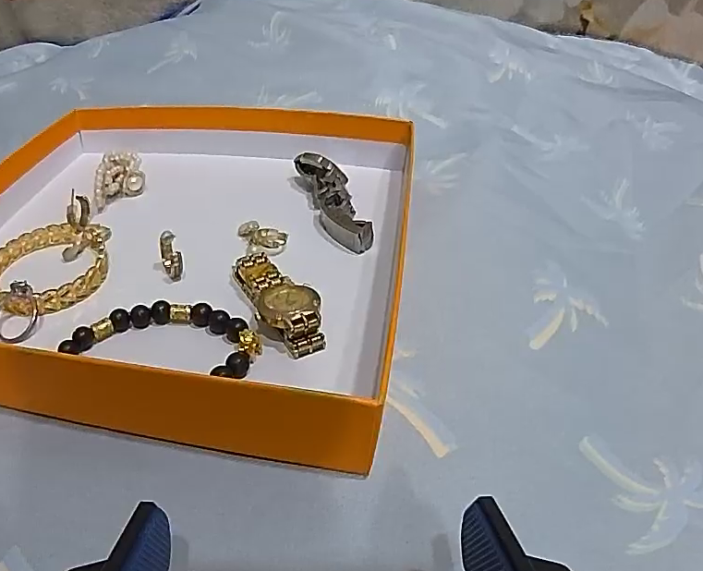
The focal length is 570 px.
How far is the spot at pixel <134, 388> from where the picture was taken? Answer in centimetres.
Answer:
Approx. 14.8 centimetres.
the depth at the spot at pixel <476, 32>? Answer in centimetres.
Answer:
Approx. 43.6 centimetres.
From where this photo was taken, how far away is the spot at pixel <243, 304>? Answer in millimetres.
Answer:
Approx. 219 millimetres.
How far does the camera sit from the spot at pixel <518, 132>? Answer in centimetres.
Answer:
Approx. 36.8 centimetres.
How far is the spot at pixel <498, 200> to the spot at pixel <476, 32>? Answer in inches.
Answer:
Approx. 8.4 inches.
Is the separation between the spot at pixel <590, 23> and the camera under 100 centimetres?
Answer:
Yep.
